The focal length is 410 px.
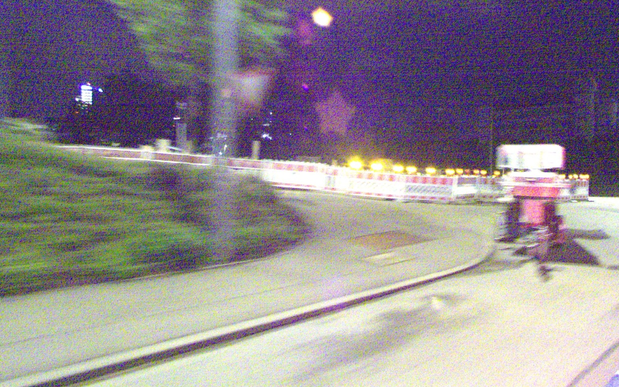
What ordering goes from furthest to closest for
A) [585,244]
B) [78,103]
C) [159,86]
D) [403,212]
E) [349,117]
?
[78,103] → [159,86] → [349,117] → [403,212] → [585,244]

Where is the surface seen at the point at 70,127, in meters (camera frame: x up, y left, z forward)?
(12.36, 46.80, 78.44)

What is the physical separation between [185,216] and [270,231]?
5.66ft

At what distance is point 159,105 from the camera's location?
53605 mm

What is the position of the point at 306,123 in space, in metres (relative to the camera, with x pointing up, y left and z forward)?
(6.17, 0.23, 36.92)

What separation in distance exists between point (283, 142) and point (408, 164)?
14.2 meters

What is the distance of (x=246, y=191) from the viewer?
997cm

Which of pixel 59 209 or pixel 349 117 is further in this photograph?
pixel 349 117

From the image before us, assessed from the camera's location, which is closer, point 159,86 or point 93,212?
point 93,212

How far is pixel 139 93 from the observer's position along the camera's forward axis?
5349 cm

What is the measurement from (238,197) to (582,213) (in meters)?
12.0

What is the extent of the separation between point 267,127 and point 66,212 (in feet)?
107

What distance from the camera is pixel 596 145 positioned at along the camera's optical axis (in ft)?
140

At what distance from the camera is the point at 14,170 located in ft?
24.8

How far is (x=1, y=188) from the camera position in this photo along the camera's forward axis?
268 inches

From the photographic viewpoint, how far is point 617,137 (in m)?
44.6

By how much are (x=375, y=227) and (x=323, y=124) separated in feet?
97.1

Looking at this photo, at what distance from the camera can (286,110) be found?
4109 centimetres

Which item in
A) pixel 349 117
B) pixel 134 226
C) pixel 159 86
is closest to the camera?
pixel 134 226

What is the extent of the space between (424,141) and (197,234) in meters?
36.2

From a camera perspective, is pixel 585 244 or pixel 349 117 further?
pixel 349 117

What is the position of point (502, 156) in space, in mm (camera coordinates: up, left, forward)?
(841, -4509, 9505)

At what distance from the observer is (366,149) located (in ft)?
157
